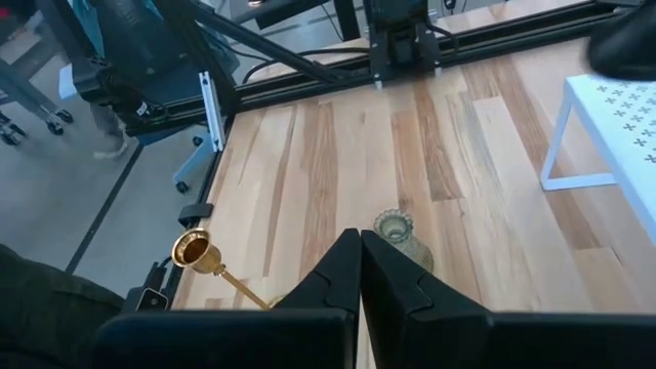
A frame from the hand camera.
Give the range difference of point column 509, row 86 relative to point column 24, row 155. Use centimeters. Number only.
-225
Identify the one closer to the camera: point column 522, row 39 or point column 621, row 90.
point column 621, row 90
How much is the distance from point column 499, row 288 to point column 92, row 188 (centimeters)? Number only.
253
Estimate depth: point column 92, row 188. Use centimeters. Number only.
219
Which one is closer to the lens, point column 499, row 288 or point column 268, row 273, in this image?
point column 499, row 288
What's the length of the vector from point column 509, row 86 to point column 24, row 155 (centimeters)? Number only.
363
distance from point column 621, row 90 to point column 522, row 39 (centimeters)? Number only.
35
